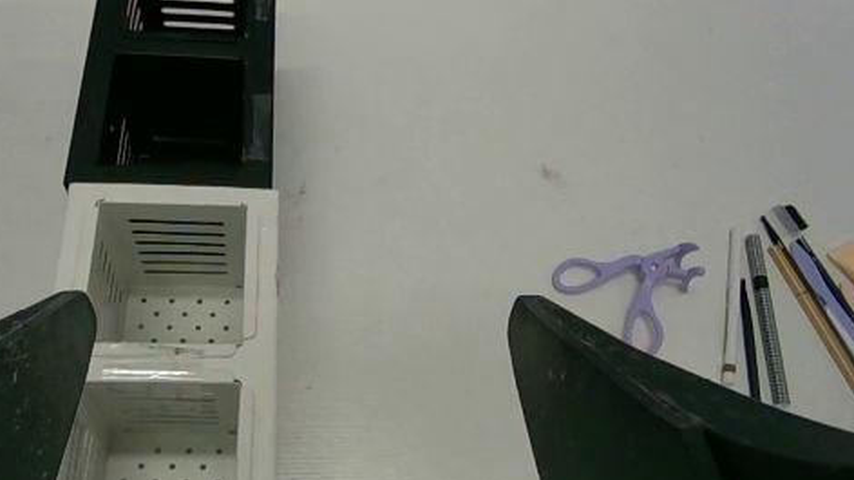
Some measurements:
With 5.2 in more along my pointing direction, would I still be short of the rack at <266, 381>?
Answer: no
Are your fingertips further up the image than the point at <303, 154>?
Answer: No.
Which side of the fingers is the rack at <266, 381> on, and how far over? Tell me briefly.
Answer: 0.9 in left or so.
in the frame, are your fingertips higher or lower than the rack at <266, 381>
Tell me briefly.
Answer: The fingertips are higher in the frame.
